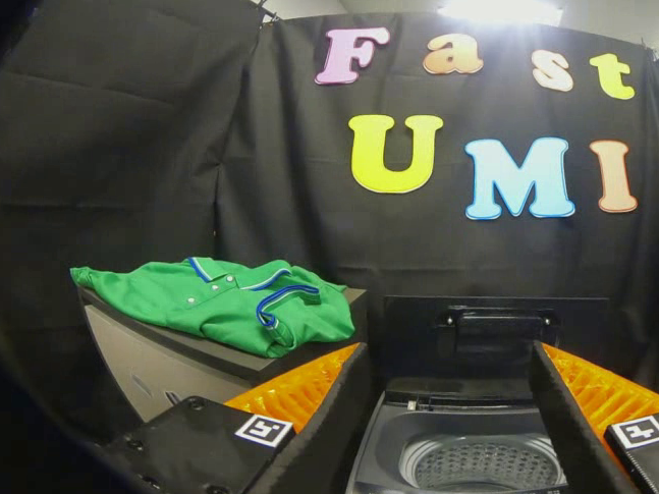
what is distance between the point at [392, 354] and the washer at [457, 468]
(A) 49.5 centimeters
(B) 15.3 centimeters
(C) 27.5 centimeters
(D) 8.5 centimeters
C
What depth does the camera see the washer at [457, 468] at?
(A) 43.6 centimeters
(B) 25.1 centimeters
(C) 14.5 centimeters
A
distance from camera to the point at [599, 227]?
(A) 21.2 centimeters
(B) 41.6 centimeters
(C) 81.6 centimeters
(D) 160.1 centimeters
C
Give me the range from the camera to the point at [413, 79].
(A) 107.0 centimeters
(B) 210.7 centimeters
A
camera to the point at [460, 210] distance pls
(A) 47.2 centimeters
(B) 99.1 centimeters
B
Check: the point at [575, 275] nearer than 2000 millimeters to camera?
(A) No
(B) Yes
B
